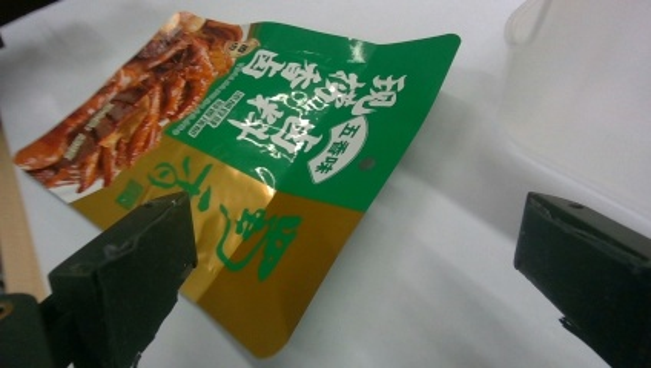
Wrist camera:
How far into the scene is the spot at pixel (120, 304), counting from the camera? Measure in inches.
Roughly 2.4 in.
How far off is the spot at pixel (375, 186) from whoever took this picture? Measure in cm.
Around 12.7 cm.
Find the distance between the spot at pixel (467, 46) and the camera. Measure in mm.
Close to 197 mm.
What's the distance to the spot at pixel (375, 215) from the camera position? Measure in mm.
It's roughly 147 mm from the lens.
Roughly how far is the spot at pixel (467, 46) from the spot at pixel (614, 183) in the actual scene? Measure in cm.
Somewhere around 10.8 cm.
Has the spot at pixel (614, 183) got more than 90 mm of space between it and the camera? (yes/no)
yes
